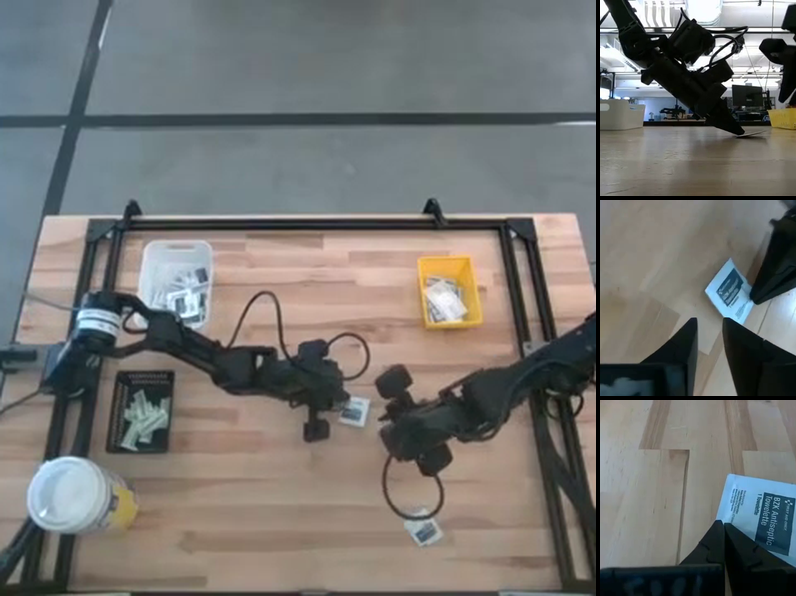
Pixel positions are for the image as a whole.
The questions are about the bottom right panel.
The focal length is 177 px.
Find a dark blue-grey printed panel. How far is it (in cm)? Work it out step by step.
Location: (766, 522)
Opposite edges: (759, 521), (791, 526)
Size in pixels = √((791 - 759)² + (526 - 521)²) = 32 px
True size ≈ 1.8 cm
Distance = focal length × true size / size in pixels = 177 × 1.8 / 32 = 10.0 cm
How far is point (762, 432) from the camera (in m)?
0.133
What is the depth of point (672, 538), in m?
0.095
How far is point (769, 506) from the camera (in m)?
0.101
